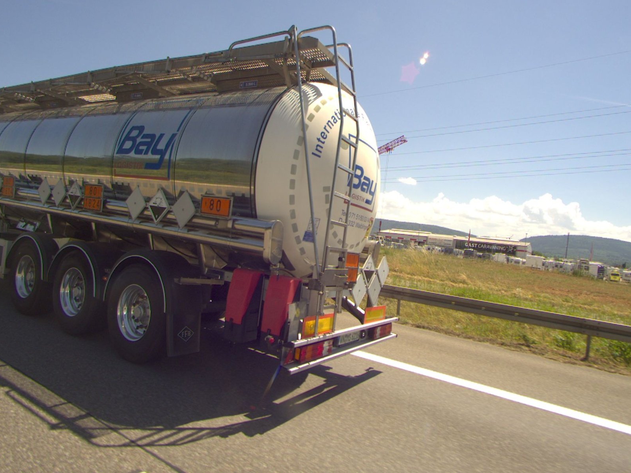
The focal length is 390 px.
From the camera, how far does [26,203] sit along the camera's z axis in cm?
595

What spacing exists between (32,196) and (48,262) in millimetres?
981

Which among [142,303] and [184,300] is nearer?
[184,300]

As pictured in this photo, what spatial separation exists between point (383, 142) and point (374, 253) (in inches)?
35.0

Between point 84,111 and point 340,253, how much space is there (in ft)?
16.5

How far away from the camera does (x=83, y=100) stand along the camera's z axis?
674cm

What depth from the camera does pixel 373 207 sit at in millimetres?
3445

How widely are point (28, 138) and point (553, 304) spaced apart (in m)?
13.7

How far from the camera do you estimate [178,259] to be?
561 centimetres

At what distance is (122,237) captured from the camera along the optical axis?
6.01 metres

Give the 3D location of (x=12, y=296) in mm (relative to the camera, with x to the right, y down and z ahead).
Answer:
(-5241, 1002, 6876)

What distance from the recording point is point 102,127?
209 inches

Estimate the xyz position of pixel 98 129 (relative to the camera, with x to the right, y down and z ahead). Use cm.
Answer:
(-286, -136, 526)

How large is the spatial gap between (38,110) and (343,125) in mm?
6590

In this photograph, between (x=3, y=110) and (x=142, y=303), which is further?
(x=3, y=110)

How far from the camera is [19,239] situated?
6.82m

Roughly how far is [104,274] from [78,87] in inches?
129

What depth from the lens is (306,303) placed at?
345 centimetres

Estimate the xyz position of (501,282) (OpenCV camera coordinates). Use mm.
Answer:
(8730, 2089, 17985)

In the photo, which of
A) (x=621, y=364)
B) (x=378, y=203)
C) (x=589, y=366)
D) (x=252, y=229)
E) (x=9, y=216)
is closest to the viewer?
(x=378, y=203)

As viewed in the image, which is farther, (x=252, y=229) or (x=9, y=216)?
(x=9, y=216)

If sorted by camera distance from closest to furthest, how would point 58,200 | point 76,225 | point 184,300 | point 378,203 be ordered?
1. point 378,203
2. point 184,300
3. point 58,200
4. point 76,225

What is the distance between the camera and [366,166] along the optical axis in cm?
316
